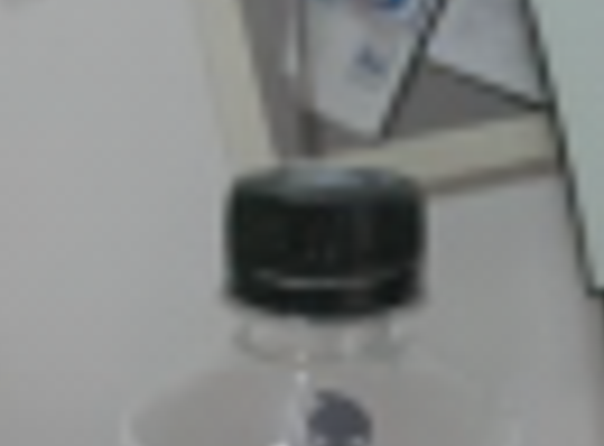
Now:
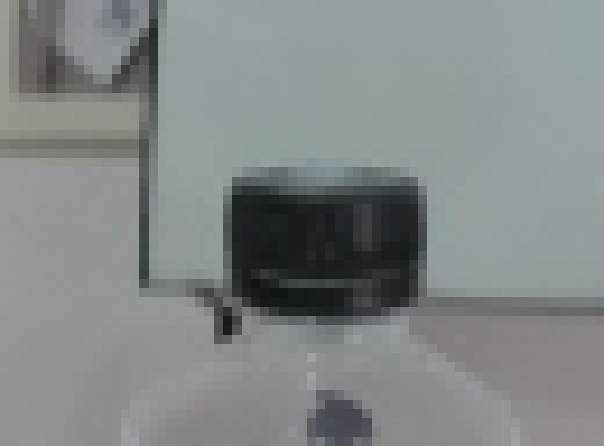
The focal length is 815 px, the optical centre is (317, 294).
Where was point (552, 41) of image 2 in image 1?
out of view
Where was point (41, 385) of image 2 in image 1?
out of view
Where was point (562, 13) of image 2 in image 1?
out of view
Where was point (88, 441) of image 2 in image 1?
out of view
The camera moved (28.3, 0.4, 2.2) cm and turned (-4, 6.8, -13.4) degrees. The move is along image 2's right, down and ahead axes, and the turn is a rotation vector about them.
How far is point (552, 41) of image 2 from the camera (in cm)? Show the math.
Match in image 1: out of view, so can't triangulate
Depth by eye ≈ 60.1 cm
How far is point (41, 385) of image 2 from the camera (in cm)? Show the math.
Match in image 1: out of view, so can't triangulate
Depth by eye ≈ 115.7 cm
